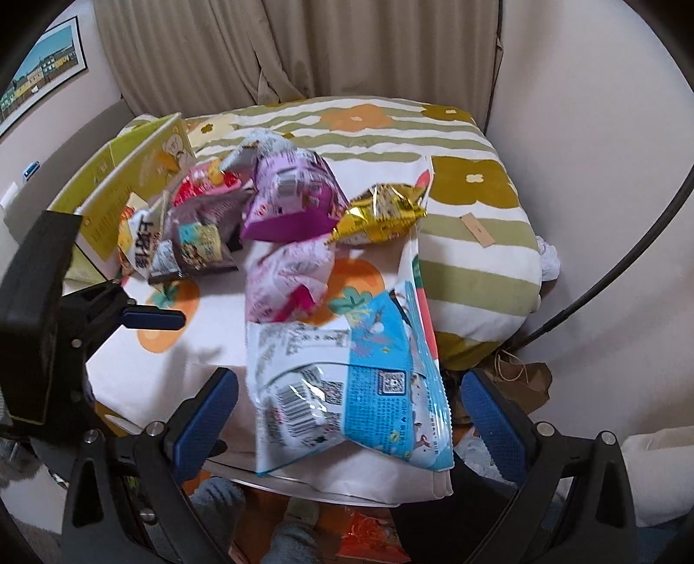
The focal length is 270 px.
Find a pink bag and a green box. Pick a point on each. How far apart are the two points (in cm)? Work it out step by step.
Pink bag: pixel (286, 278), depth ~ 21.1 cm
Green box: pixel (135, 182), depth ~ 28.0 cm
Offset across the image ~ 31.6 cm
Depth offset = 28.0 - 21.1 = 6.9 cm
Distance = sqrt(offset across the image**2 + depth offset**2) = sqrt(31.6**2 + 6.9**2) = 32.3 cm
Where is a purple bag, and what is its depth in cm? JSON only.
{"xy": [295, 204], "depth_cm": 23.8}
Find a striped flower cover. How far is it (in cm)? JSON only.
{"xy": [469, 182], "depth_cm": 60.2}
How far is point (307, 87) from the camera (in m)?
1.070
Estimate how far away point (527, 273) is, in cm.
46.1
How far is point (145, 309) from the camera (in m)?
0.155
